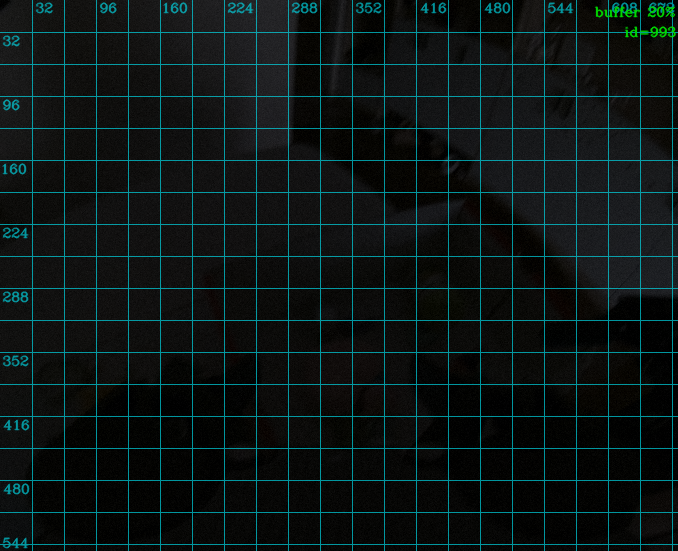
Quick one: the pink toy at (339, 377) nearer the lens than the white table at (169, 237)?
yep
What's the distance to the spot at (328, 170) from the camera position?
Approximately 0.473 m.
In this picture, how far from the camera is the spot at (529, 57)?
Maybe 1.060 m.
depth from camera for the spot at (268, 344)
Close to 0.296 m.
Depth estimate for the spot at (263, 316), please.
It's roughly 0.299 m from the lens.
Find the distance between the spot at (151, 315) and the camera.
Around 0.298 m.
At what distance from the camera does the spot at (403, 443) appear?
Its depth is about 0.248 m.
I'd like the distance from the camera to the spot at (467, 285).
It's 0.344 m away.
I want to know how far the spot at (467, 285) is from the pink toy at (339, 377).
The distance is about 0.192 m.
